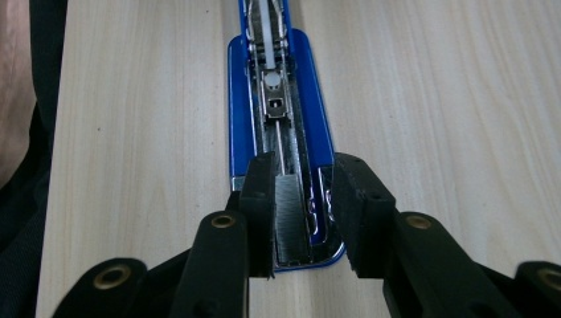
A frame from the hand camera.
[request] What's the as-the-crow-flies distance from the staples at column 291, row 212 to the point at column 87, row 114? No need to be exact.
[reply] 14 centimetres
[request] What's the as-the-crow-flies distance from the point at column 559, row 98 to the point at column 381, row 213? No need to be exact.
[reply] 17 centimetres
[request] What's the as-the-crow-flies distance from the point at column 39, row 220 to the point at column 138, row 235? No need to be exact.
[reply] 9 centimetres
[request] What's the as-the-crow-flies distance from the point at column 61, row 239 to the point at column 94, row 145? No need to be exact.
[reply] 5 centimetres
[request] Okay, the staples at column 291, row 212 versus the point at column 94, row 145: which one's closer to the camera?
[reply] The staples at column 291, row 212
